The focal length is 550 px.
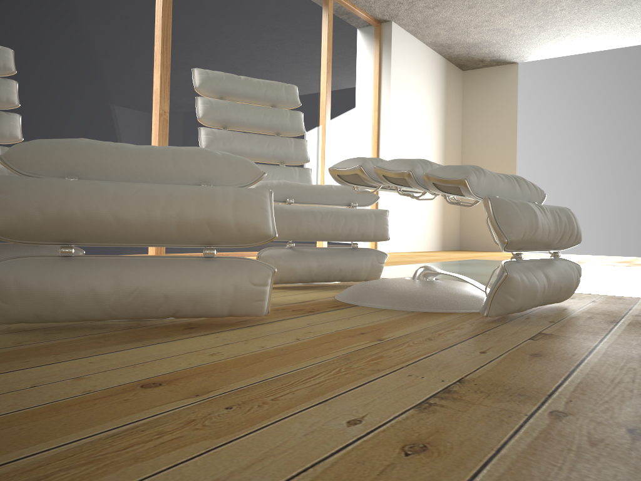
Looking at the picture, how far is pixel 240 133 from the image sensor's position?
258 centimetres

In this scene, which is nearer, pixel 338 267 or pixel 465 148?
pixel 338 267

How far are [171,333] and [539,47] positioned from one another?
21.7ft

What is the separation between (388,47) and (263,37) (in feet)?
6.34

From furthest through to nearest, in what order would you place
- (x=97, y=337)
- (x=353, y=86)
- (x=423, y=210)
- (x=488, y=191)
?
(x=423, y=210) > (x=353, y=86) > (x=488, y=191) > (x=97, y=337)

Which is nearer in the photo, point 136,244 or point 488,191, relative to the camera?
point 136,244

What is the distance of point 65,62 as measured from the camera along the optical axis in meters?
3.04

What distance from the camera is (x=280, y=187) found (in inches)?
80.1

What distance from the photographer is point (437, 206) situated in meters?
6.94

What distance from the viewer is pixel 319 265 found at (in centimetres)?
203

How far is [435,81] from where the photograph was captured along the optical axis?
684 centimetres

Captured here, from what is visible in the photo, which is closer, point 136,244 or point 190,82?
point 136,244

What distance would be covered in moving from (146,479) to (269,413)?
192mm

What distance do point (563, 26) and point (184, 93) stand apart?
169 inches

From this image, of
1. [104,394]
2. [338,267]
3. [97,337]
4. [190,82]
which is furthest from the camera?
[190,82]

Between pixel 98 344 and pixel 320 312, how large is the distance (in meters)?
0.60

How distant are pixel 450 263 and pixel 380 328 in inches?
111

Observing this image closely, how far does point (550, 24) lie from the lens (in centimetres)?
586

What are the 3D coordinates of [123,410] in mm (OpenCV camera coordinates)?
(-222, 210, 625)

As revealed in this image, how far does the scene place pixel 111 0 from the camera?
3.27 m

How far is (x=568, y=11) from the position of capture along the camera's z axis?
5510 mm

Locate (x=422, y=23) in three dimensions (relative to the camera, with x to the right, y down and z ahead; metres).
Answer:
(1.08, -2.14, 5.92)

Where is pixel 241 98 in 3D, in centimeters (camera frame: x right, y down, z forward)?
(-38, -62, 272)
